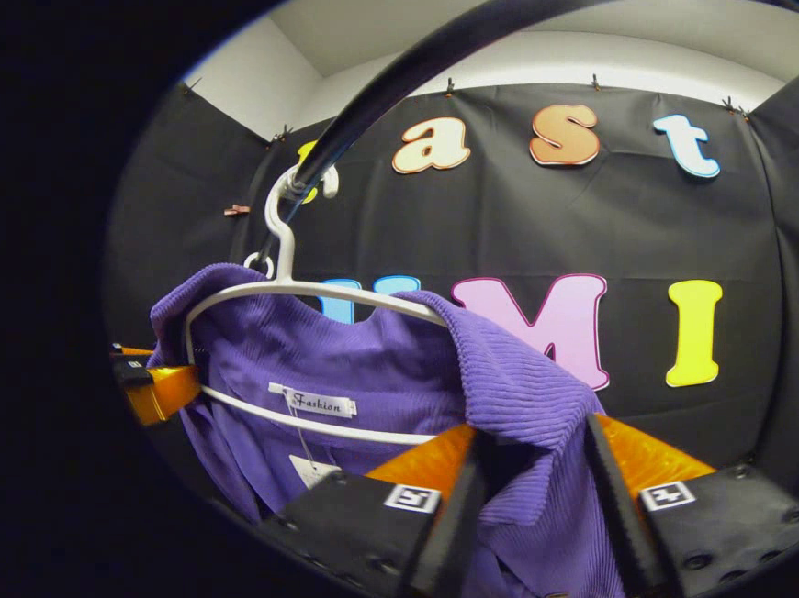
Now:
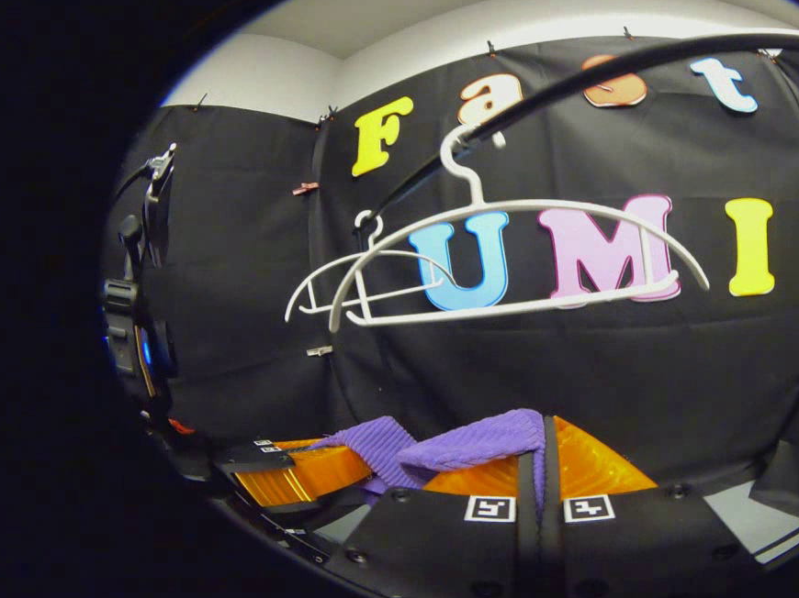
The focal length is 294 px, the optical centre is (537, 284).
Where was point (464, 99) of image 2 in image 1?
[405, 141]
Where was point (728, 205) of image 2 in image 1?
[672, 288]
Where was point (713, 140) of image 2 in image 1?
[664, 211]
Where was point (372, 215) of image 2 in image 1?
[260, 258]
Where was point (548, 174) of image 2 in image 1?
[471, 239]
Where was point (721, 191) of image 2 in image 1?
[666, 271]
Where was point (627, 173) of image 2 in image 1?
[561, 244]
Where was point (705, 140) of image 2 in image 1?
[656, 211]
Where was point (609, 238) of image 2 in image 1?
[530, 321]
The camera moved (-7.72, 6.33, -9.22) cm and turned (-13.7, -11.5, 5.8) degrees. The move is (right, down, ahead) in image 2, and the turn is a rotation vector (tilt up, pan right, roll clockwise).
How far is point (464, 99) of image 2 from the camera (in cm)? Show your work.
Match in image 1: (405, 141)
Lens distortion: too large to triangulate
Depth ≈ 76.2 cm
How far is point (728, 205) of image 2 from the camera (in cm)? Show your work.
Match in image 1: (672, 288)
Lens distortion: too large to triangulate
Depth ≈ 67.4 cm
